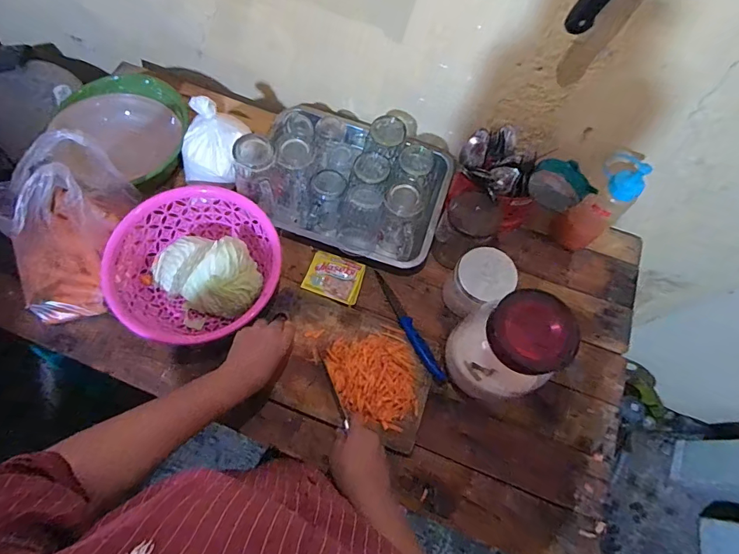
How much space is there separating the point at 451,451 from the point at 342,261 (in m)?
0.35

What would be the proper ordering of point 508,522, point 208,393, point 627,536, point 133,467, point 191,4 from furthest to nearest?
point 627,536, point 191,4, point 508,522, point 208,393, point 133,467

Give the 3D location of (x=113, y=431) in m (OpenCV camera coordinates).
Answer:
(-0.284, 0.171, 0.454)

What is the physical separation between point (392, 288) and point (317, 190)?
0.21 meters

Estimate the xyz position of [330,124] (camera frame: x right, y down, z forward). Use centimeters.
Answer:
(-7.3, -27.2, 76.7)

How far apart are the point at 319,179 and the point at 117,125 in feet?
1.31

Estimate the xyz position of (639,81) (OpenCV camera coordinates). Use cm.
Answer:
(34.9, -25.5, 59.8)

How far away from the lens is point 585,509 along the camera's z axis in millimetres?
650

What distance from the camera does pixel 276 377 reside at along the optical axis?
660 mm

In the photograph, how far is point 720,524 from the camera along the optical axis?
51.62 inches

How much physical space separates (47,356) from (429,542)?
1290 millimetres

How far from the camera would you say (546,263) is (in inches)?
31.49

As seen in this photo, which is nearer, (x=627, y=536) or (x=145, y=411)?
(x=145, y=411)

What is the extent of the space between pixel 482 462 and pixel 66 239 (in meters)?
0.69

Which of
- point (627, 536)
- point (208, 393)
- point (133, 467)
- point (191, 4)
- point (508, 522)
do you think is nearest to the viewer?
point (133, 467)

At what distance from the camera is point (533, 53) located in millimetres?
615

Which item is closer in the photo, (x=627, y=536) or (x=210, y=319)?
(x=210, y=319)

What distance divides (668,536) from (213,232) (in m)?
1.62

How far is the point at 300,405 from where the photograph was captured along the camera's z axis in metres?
0.64

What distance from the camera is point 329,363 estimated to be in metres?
0.67

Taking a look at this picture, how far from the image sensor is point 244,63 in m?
0.83

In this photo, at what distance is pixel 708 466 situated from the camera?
1361 millimetres

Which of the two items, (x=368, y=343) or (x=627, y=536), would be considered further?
(x=627, y=536)
